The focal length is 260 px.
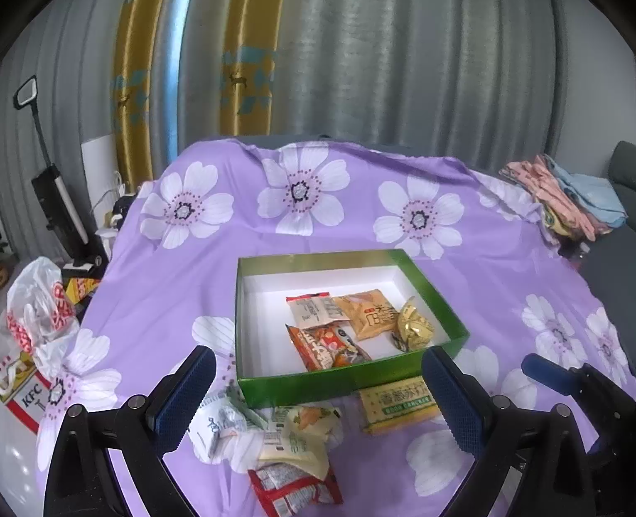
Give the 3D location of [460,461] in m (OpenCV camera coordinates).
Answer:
(0.157, 0.219, 0.182)

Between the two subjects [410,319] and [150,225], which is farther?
[150,225]

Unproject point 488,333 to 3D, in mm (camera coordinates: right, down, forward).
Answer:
(286, 121, 347)

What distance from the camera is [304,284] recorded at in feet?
1.342

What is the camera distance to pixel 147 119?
30.22 inches

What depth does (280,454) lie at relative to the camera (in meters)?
0.180

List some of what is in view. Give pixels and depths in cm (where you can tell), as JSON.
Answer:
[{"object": "KFC paper bag", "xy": [23, 389]}, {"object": "orange packet", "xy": [370, 316], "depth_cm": 33.1}, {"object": "plastic bag", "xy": [40, 306]}, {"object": "white-and-red packet", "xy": [316, 310], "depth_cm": 34.3}, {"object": "orange-red packet", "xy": [323, 350], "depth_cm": 26.5}, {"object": "green box", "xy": [351, 385], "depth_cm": 24.8}]

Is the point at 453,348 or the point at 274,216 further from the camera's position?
the point at 274,216

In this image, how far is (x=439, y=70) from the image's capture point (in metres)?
0.753

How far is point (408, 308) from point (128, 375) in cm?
38.7

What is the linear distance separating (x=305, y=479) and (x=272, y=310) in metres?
0.244

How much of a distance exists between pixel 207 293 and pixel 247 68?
833mm

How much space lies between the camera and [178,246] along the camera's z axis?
480 mm

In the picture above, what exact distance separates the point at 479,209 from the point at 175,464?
0.765 metres

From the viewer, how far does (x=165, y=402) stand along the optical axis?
61mm

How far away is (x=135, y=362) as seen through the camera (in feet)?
0.832

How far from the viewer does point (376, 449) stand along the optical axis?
8.17 inches

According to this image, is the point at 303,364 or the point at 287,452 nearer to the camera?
the point at 287,452
